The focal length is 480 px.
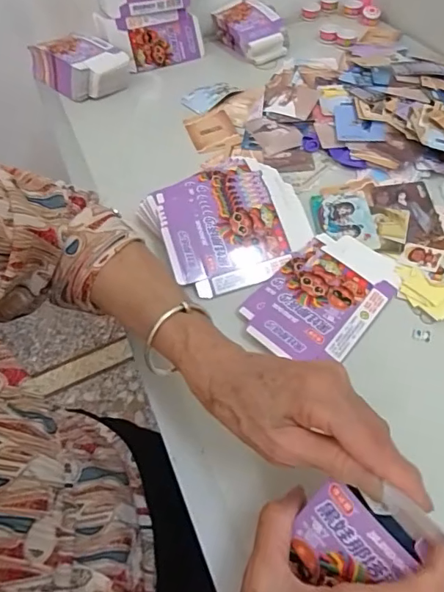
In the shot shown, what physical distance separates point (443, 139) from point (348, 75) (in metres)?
0.20

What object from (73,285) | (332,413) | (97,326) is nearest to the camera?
(332,413)

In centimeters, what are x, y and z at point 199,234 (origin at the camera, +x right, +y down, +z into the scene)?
(-2.2, -6.4, 47.7)

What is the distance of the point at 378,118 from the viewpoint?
58.8 cm

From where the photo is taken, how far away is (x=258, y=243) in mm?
482

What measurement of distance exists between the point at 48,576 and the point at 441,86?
0.69 m

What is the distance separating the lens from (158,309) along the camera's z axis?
34.0cm

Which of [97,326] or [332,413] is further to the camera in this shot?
[97,326]

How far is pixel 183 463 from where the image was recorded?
38.5 cm

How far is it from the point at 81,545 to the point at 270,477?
0.14m

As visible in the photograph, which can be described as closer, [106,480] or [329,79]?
[106,480]

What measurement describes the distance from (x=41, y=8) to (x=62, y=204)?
733 mm

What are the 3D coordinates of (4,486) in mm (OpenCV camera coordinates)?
(-116, 100, 289)

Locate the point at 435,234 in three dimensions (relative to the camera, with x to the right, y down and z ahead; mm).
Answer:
(223, -65, 476)

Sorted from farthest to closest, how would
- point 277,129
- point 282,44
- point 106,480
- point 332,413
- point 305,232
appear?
point 282,44
point 277,129
point 305,232
point 106,480
point 332,413

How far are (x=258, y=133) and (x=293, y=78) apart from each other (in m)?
0.14

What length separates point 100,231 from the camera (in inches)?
14.47

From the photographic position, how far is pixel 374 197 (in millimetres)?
523

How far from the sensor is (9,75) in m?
0.98

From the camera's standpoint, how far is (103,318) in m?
1.24

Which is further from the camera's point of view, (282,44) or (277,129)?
(282,44)

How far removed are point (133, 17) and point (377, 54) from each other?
39.1 centimetres

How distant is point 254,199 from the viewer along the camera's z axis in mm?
492
